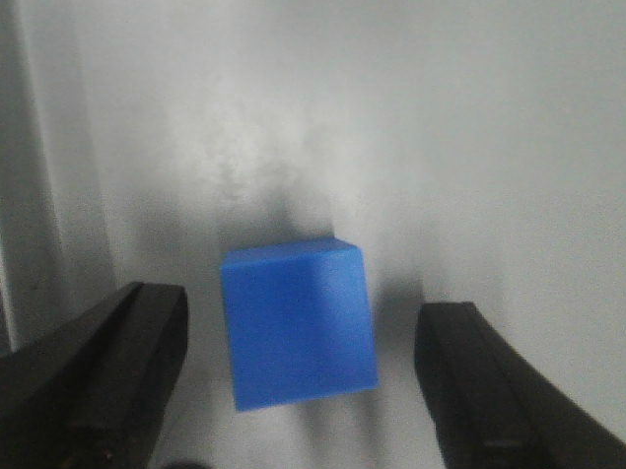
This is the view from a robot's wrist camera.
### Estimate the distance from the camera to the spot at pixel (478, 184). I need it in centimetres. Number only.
15.4

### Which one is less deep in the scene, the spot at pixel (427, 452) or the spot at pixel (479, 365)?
spot at pixel (479, 365)

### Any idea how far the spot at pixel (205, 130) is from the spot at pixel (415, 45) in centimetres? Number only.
6.7

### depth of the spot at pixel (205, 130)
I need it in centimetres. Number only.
13.5

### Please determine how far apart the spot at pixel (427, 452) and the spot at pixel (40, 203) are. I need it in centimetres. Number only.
13.5

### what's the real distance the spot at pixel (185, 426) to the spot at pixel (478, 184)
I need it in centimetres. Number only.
11.2

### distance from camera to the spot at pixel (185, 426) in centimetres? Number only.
13.9

